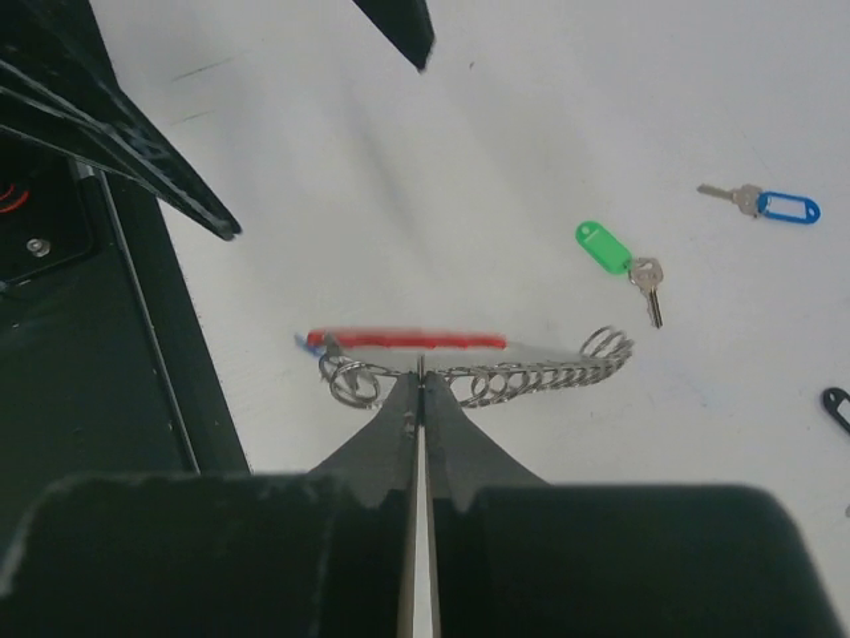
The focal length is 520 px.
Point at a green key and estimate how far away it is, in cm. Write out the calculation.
Pixel: (612, 255)
Edge pixels: (581, 223), (626, 269)
Size in the image = sqrt((626 - 581)^2 + (269 - 223)^2) = 64 px
Real size: about 4.7 cm
Depth = focal length * real size / size in the image = 520 * 4.7 / 64 = 38.2 cm
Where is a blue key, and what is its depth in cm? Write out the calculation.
Pixel: (772, 202)
Edge pixels: (758, 203), (819, 213)
Size in the image = sqrt((819 - 758)^2 + (213 - 203)^2) = 62 px
Real size: about 4.8 cm
Depth = focal length * real size / size in the image = 520 * 4.8 / 62 = 40.3 cm
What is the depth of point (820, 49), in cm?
43.2
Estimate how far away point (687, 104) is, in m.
0.417
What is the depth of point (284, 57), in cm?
42.3
